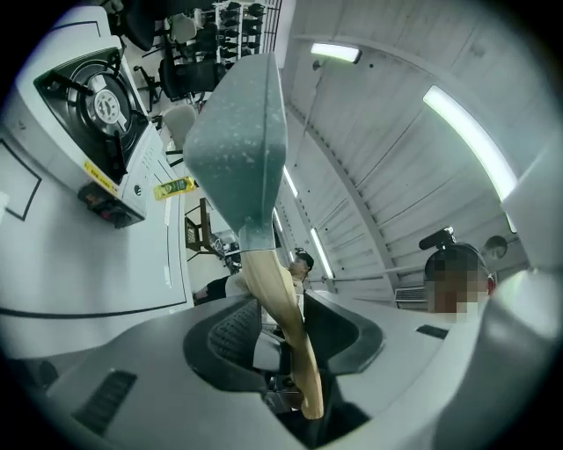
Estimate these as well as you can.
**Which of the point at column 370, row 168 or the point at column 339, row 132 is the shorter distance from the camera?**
Looks like the point at column 370, row 168.

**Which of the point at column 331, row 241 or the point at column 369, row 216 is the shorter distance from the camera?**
Looks like the point at column 369, row 216.

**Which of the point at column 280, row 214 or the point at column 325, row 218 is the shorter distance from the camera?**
Looks like the point at column 325, row 218.

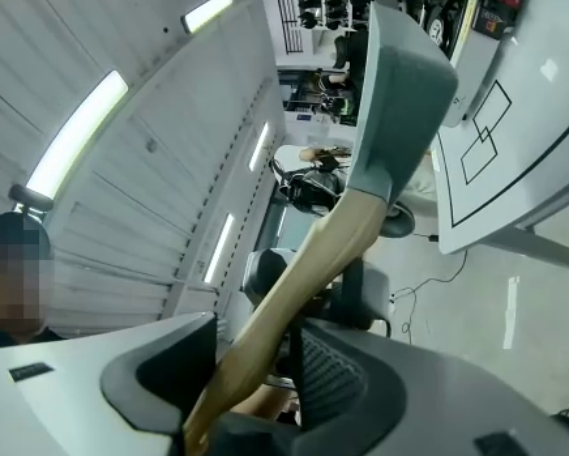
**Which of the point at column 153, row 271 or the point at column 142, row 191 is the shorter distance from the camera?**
Looks like the point at column 142, row 191.

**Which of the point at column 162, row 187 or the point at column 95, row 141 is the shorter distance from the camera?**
Looks like the point at column 95, row 141.

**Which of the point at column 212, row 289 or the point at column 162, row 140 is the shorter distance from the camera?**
Looks like the point at column 162, row 140.

